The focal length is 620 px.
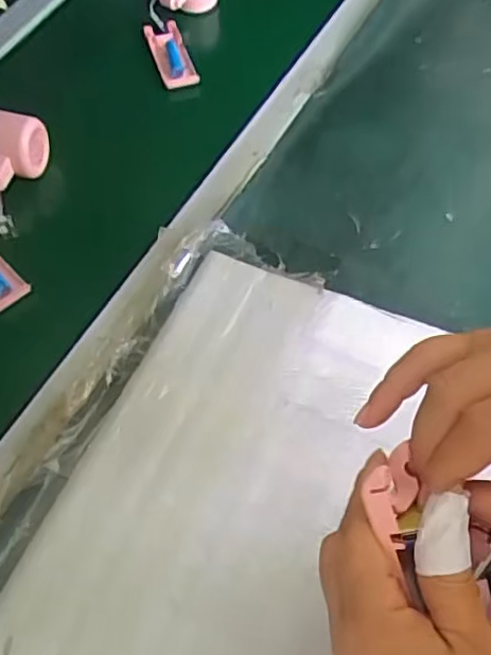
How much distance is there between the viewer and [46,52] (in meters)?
0.795

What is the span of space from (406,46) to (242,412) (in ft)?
1.778

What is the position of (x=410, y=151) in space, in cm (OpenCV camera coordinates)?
(18.8, -19.5, 73.2)

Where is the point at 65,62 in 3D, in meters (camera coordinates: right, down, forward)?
(-0.214, -0.312, 0.807)

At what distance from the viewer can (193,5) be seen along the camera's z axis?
0.824 meters

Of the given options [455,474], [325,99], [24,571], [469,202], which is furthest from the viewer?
[325,99]

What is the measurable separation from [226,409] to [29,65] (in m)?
0.517

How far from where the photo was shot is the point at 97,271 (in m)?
0.951

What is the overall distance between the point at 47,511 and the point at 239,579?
6.42 inches

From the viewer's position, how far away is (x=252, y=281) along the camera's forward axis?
0.598 meters

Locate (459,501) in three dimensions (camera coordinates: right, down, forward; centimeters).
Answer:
(7.9, 6.4, 22.0)

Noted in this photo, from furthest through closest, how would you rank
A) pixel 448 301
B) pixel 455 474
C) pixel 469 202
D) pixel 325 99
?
1. pixel 325 99
2. pixel 469 202
3. pixel 448 301
4. pixel 455 474

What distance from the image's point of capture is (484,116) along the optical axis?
754mm

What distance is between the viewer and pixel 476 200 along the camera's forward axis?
0.689 metres

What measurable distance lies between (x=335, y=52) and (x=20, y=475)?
1.973 feet

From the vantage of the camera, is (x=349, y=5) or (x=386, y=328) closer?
(x=386, y=328)

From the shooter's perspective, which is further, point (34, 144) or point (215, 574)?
point (34, 144)

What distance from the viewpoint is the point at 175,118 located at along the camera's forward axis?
89.0 cm

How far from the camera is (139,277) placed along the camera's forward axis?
603 millimetres

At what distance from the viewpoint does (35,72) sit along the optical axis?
2.640 ft

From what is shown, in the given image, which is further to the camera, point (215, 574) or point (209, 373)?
point (209, 373)

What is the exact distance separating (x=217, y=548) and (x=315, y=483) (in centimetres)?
9.7

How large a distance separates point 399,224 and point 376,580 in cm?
50.4
